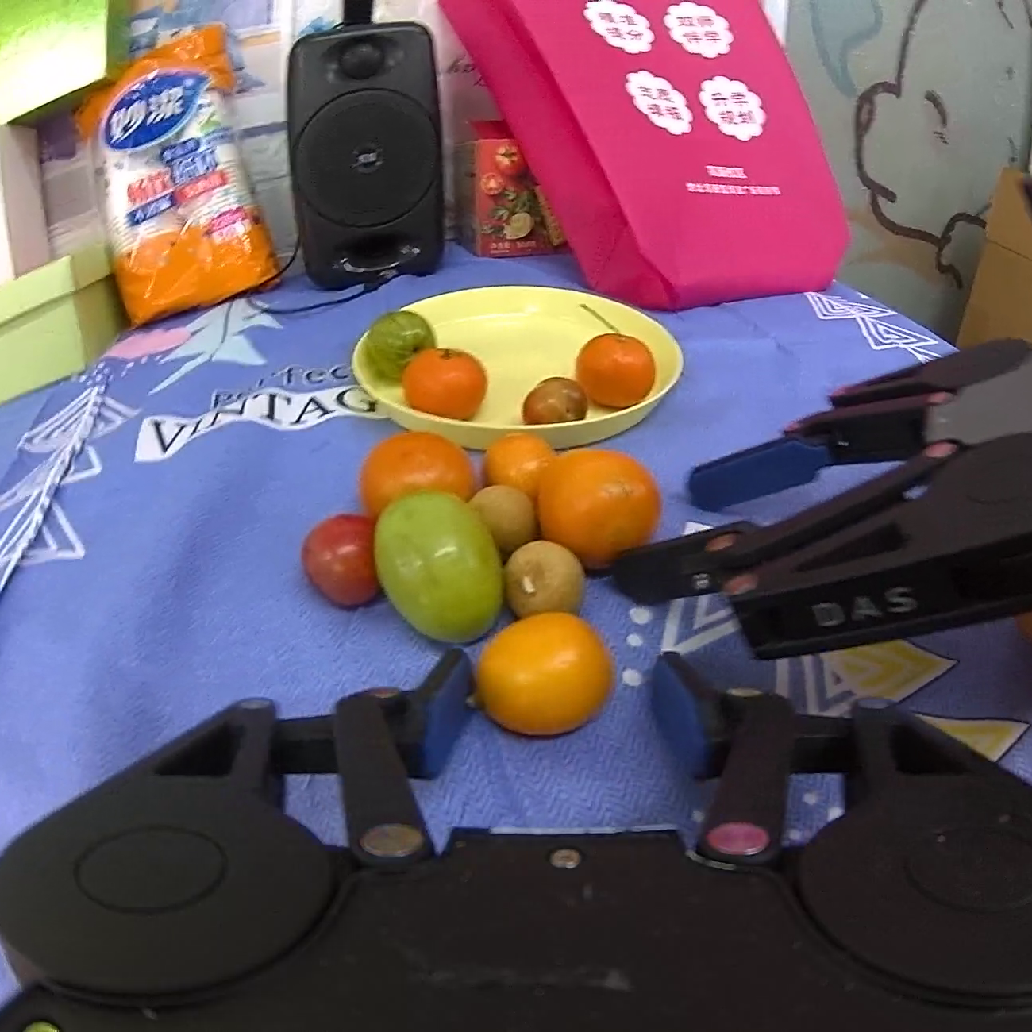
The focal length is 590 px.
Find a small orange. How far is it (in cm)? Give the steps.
Pixel: (542, 679)
Endpoints: (544, 614), (544, 735)
Apparent size = 735 − 614 = 121 px
Physical size ≈ 3.1 cm
Distance = focal length × physical size ÷ apparent size = 590 × 3.1 ÷ 121 = 15.1 cm
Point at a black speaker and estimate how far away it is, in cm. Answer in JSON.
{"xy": [366, 141], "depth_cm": 37.5}
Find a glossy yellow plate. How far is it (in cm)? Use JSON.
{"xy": [529, 335], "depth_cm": 36.8}
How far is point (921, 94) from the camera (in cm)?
64.0
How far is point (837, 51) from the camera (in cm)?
55.6
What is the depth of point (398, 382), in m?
0.301
